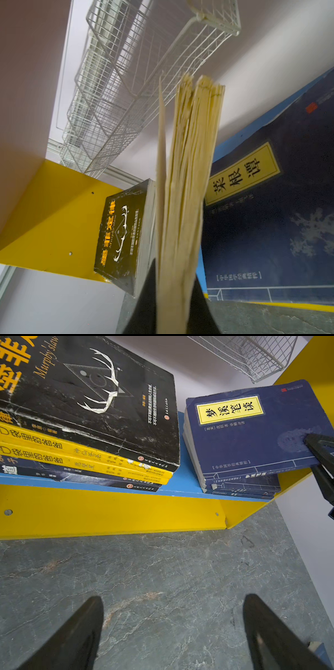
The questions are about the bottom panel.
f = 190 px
Operator: Distance the end effector must still advance to draw even with the thin navy paperback near x=254, y=428? Roughly is fine. Use a full sentence.
Robot: The approach-axis offset between the TCP and the thin navy paperback near x=254, y=428 is 22 centimetres.
Operator: What lateral offset do the fingertips have to make up to be aligned with the thin navy paperback near x=254, y=428? Roughly is fine. Use a full sentence.
Robot: Centering the tool tip on the thin navy paperback near x=254, y=428 calls for a sideways translation of 12 centimetres right.
